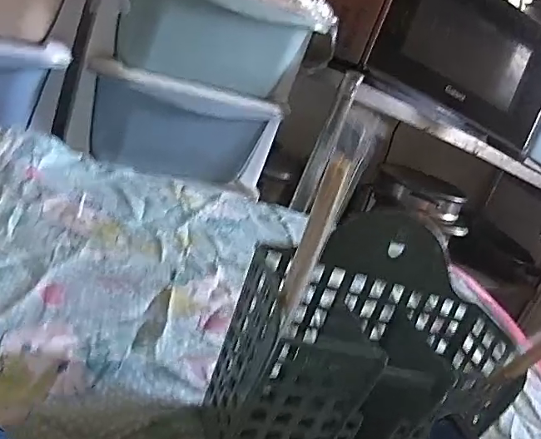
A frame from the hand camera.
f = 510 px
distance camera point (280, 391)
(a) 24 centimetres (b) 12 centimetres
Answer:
(a) 24 centimetres
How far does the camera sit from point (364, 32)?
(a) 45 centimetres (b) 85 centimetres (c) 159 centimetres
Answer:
(b) 85 centimetres
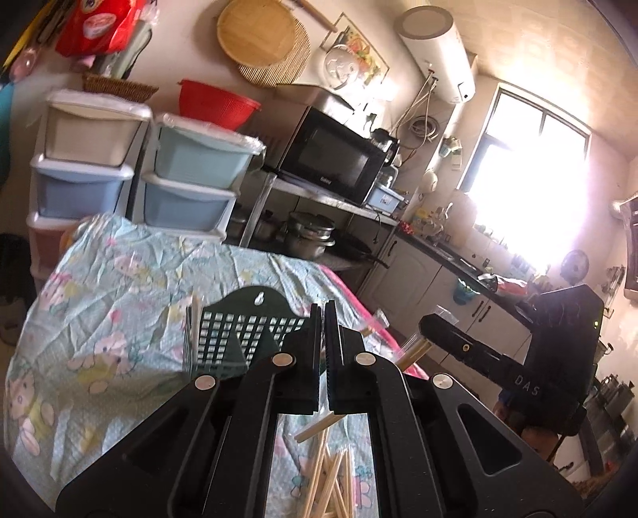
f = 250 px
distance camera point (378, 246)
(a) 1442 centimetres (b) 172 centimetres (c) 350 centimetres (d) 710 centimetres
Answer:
(b) 172 centimetres
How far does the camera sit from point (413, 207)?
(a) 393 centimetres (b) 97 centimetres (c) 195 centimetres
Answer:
(c) 195 centimetres
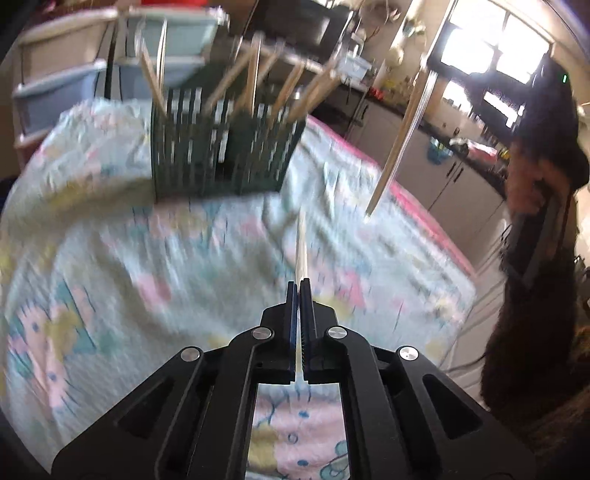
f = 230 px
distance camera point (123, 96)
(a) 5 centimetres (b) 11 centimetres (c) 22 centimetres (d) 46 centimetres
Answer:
(d) 46 centimetres
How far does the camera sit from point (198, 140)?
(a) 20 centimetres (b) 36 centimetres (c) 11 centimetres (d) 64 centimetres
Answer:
(a) 20 centimetres
